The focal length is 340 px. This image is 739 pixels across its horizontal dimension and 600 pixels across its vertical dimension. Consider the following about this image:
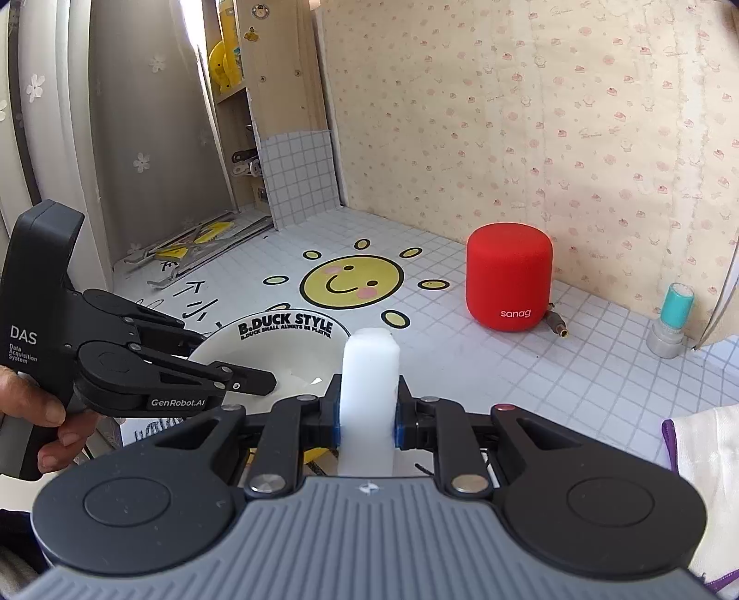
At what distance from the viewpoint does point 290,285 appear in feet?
1.337

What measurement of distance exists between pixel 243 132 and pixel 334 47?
0.301 m

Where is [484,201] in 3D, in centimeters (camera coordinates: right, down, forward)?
(13.9, -12.1, 39.3)

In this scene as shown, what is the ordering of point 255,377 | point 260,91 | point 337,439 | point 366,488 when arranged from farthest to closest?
point 260,91 → point 255,377 → point 337,439 → point 366,488

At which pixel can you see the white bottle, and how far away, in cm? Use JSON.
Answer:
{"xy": [369, 383], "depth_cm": 10.4}

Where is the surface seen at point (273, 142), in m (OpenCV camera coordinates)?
(-0.157, -0.256, 0.503)

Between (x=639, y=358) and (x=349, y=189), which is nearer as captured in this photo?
(x=639, y=358)

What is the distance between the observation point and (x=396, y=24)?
33.7cm

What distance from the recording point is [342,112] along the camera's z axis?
1.662 feet

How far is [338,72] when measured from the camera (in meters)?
0.459

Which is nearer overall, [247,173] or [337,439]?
[337,439]

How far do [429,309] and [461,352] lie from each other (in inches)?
2.68

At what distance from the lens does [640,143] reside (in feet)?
0.680

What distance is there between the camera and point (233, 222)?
642 millimetres

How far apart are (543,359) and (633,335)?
0.356 ft

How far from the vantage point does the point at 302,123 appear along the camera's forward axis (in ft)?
1.705

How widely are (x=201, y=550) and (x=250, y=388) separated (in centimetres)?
19.6

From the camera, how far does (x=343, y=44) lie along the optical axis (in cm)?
41.9
